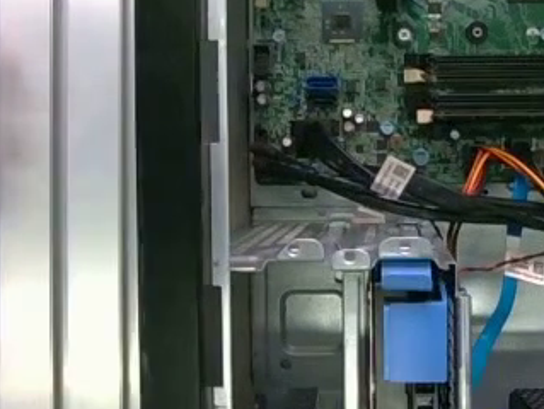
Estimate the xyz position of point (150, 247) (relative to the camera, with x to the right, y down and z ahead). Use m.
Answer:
(-0.036, 0.013, 0.213)

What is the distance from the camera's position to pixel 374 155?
35.3cm

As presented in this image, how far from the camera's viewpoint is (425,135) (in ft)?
1.141

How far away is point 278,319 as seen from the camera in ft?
1.261

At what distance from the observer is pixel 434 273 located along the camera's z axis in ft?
0.742

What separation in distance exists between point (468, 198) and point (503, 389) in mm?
144

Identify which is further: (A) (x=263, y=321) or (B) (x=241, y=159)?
(A) (x=263, y=321)

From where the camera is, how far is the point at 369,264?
0.219 metres

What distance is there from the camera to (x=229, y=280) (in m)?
0.218

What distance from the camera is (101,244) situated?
403 mm

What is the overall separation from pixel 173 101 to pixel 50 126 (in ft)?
0.712

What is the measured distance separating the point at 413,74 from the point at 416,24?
35 millimetres

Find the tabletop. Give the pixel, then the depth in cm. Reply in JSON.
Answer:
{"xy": [53, 302], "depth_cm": 41.1}

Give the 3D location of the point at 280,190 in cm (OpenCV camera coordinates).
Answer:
(0.5, -0.8, 37.3)

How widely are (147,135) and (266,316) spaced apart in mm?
196

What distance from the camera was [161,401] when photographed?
8.51 inches

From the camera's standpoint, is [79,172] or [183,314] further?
[79,172]

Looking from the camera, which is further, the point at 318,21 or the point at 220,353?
the point at 318,21
